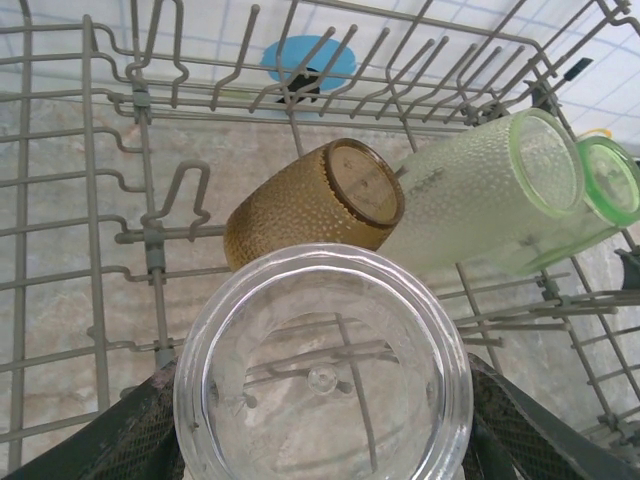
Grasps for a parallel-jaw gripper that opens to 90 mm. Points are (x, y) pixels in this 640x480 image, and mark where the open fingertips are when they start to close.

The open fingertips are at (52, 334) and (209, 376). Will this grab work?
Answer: No

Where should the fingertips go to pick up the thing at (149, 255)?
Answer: [[74, 252], [216, 301]]

